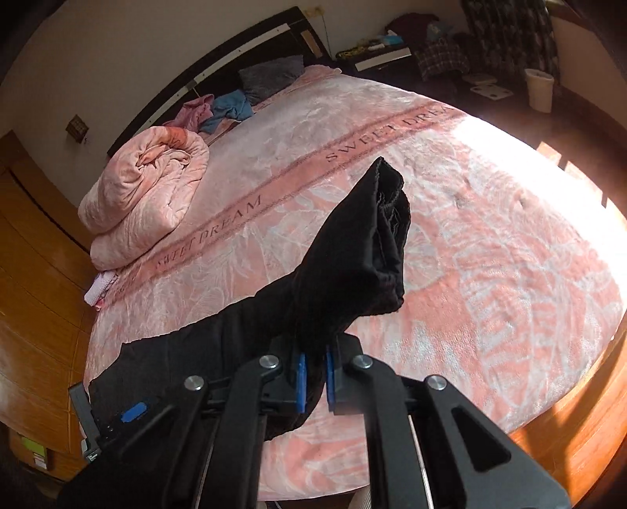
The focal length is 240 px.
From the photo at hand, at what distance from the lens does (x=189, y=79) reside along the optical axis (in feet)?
4.09

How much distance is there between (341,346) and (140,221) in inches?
34.68

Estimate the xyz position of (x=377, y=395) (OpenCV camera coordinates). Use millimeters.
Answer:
(18, 40, 61)

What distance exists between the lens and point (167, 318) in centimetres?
46.1

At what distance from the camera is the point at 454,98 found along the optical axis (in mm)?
1248

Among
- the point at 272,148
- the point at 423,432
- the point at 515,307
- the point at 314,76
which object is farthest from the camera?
the point at 314,76

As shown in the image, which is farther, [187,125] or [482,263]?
[187,125]

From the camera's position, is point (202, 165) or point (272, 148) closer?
point (272, 148)

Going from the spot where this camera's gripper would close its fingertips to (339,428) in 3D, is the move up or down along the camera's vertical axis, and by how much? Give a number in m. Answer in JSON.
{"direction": "down", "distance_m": 0.143}

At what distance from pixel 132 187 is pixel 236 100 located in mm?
962

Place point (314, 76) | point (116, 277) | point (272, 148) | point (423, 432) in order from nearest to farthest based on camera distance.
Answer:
point (423, 432) → point (272, 148) → point (116, 277) → point (314, 76)

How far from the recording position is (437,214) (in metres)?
0.30

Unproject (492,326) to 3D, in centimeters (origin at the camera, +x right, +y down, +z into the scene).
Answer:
(17.6, 6.9, 18.5)

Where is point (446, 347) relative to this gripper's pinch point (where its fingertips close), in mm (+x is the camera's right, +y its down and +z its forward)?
(128, 53, 71)

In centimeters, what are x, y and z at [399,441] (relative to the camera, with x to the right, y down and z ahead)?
(2.0, 4.5, 4.3)

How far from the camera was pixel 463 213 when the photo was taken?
0.29 metres

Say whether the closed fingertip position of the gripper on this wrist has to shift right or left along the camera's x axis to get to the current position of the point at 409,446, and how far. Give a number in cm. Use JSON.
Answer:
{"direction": "right", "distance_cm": 2.2}

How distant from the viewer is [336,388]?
2.74 inches

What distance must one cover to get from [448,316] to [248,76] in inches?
68.41

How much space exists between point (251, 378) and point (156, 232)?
0.84 m

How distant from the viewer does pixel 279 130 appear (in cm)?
78.8

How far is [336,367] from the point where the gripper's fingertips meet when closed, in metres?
0.05

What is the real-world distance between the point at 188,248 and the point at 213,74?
4.988 ft

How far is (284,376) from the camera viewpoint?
0.249ft

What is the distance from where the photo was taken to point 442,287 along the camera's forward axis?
9.64 inches

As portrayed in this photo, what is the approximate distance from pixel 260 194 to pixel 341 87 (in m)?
0.69
